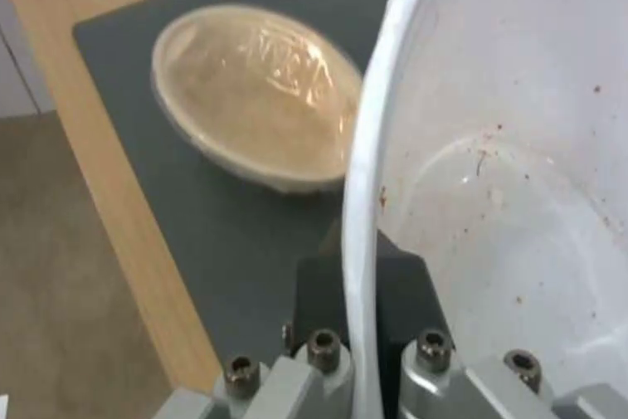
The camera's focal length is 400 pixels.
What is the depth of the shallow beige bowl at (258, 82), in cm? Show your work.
Actual size ≈ 15.3 cm
Edge pixels: (228, 169), (282, 16)
Apparent size = √((282 − 228)² + (169 − 16)²) = 162 px
Distance from the camera = focal length × actual size / apparent size = 400 × 15.3 / 162 = 37.8 cm
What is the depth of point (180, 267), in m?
0.350
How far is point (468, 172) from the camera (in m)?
0.180
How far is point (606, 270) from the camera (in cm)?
18.2
